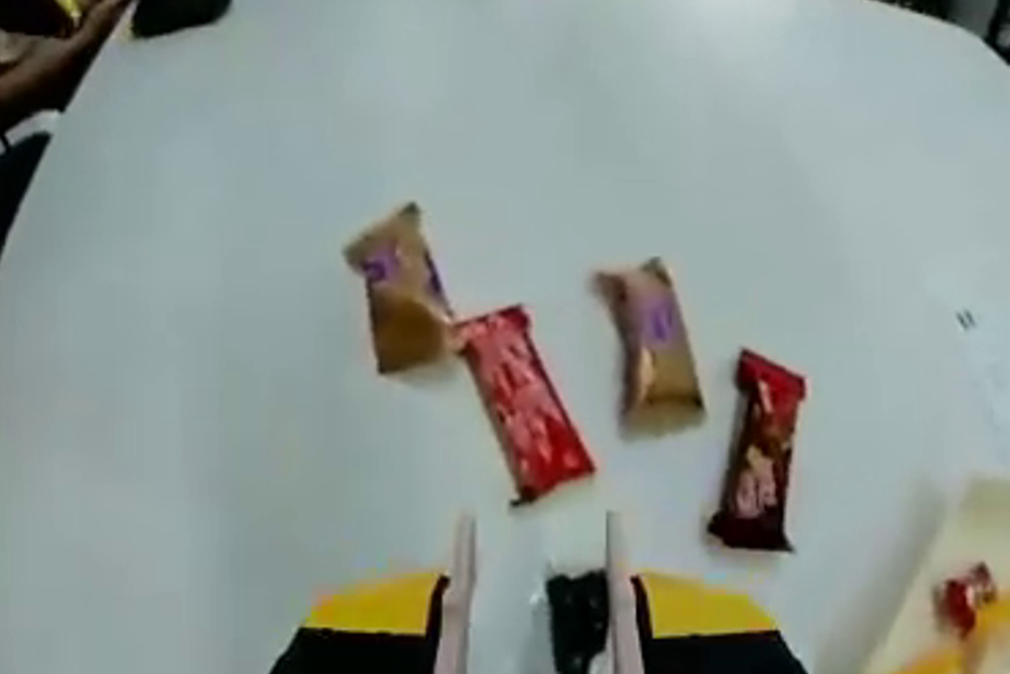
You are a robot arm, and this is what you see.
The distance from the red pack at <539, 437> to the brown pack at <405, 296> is 0.078 metres.
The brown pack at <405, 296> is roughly 0.031 metres across.
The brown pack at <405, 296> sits 0.230 metres from the camera.
